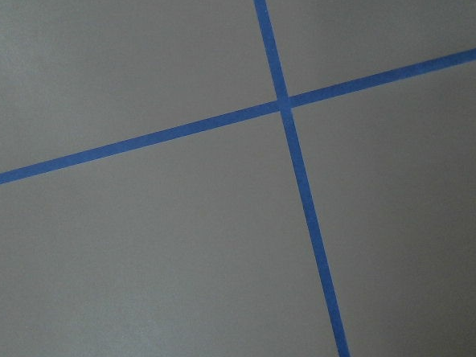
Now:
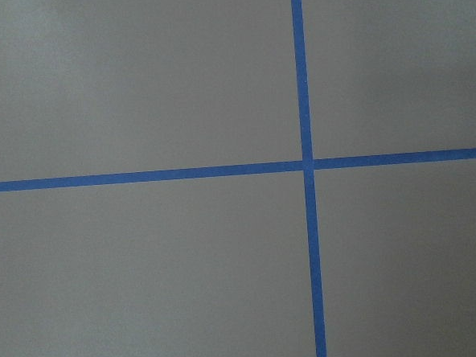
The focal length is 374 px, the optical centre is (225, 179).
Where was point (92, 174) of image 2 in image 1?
[55, 157]
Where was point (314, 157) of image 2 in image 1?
[289, 95]
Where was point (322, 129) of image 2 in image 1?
[293, 62]
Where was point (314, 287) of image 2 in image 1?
[312, 232]
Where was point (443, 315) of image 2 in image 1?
[451, 236]
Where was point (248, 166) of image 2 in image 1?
[220, 117]
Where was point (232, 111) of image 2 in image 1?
[192, 59]
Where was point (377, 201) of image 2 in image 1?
[364, 129]
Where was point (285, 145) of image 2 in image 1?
[255, 86]
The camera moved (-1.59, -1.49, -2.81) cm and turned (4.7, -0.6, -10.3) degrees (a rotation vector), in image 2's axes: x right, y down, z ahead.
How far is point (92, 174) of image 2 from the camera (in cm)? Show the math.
Match in image 1: (55, 157)
Lens distortion: small
Corrected for the turn = (55, 157) rotated by (-4.7, 0.6, 10.3) degrees = (64, 158)
Parallax in x = 64 − 92 = -28 px
Pixels from centre = 64 − 225 = -161 px
Depth = (focal length × move right − pixels from centre × move ahead) ÷ parallax = (374 × (-1.59) − (-161) × (-2.81)) ÷ (-28) = (-594.66 − 452.41) ÷ (-28) = -1047.07 ÷ (-28) = 37.4 cm
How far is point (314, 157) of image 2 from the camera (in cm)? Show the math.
Match in image 1: (289, 95)
Lens distortion: small
Corrected for the turn = (289, 95) rotated by (-4.7, 0.6, 10.3) degrees = (303, 139)
Parallax in y = 139 − 157 = -18 px
Pixels from centre = 139 − 179 = -40 px
Depth = (focal length × move down − pixels from centre × move ahead) ÷ parallax = (374 × (-1.49) − (-40) × (-2.81)) ÷ (-18) = (-557.26 − 112.4) ÷ (-18) = -669.66 ÷ (-18) = 37.2 cm
